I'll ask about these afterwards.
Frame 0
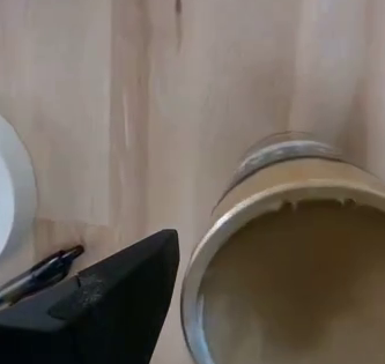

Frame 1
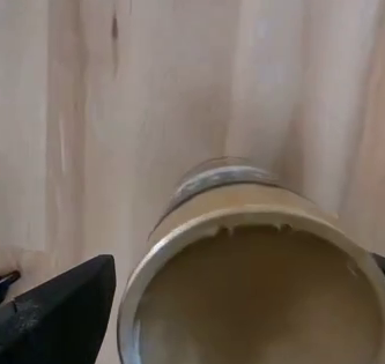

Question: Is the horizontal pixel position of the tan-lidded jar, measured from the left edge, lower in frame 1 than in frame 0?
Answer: yes

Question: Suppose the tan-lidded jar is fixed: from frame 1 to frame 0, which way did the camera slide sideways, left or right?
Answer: left

